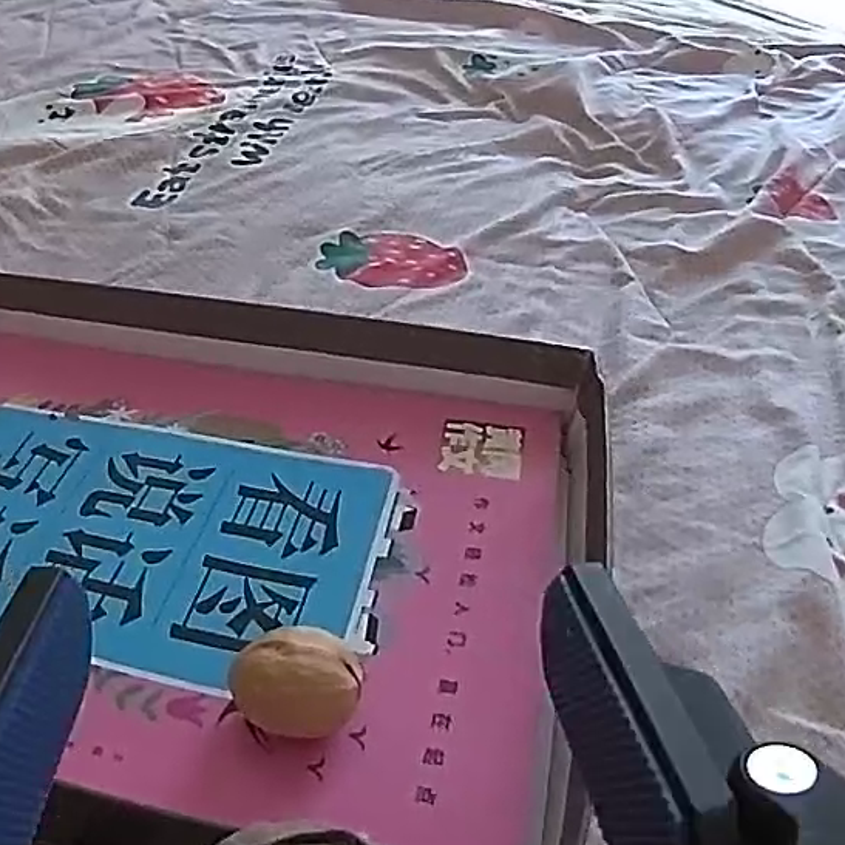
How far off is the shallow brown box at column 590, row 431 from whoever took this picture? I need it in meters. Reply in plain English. About 0.329 metres from the camera.
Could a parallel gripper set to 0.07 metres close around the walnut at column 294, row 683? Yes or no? Yes
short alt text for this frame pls Gripper above a nut on a pink book
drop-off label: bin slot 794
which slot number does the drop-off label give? The label gives bin slot 794.
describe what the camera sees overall A gripper's two dark jaws reach over a shallow brown box holding a pink book with a blue title panel and Chinese characters. A round tan nut, which looks like a walnut, sits on the book. The box rests on a wrinkled pale pink cloth printed with strawberries and lettering.
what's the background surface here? Wrinkled pale cloth with strawberry prints
